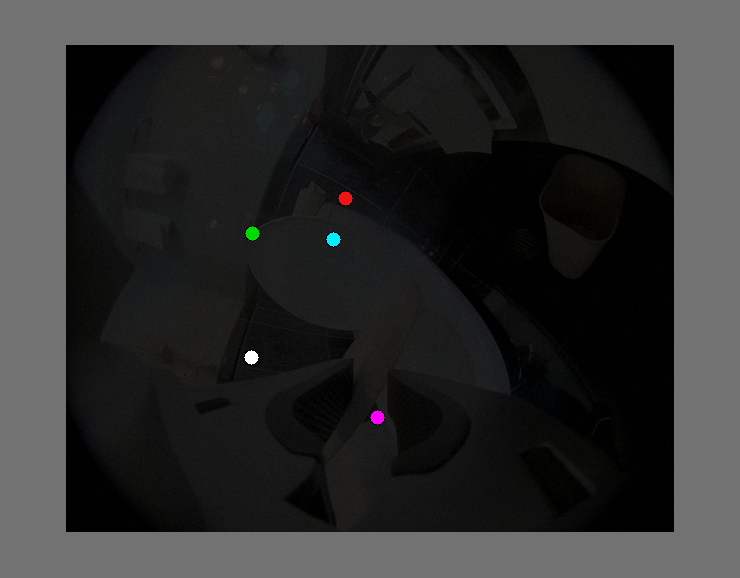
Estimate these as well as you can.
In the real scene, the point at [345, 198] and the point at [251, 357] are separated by 29.1 inches, point to point.
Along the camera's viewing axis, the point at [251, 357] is 18.2 inches out.
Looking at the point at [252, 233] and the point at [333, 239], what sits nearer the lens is the point at [333, 239].
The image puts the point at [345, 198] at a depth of 18.9 inches.
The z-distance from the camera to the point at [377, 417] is 21.7 inches.
